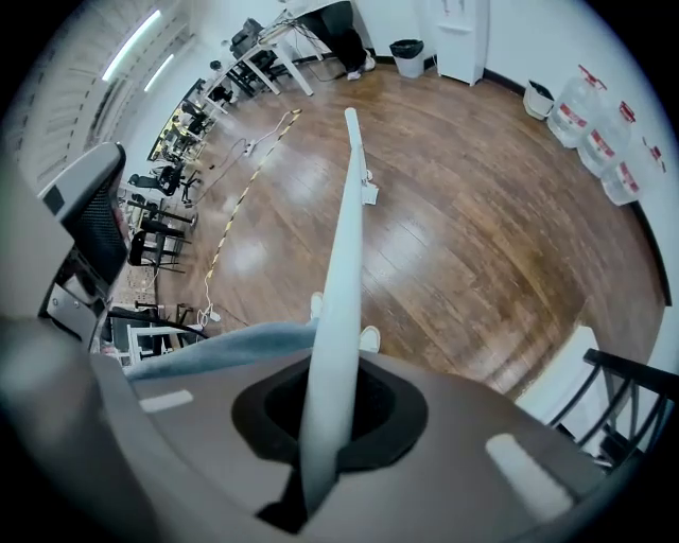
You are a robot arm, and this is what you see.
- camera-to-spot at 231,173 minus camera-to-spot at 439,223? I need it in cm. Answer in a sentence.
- Along the optical axis, the spot at 231,173 lies beyond the spot at 439,223 by 85 centimetres.
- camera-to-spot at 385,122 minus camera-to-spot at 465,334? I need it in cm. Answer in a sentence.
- Along the optical axis, the spot at 385,122 lies beyond the spot at 465,334 by 25 centimetres.
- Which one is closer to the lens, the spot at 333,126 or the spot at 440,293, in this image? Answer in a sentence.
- The nearer to the camera, of the spot at 333,126 and the spot at 440,293, is the spot at 440,293.
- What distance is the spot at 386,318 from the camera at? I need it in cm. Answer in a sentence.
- In camera coordinates, the spot at 386,318 has a depth of 69 centimetres.
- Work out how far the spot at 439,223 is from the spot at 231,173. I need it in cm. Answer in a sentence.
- The spot at 231,173 lies at a distance from the spot at 439,223 of about 207 centimetres.
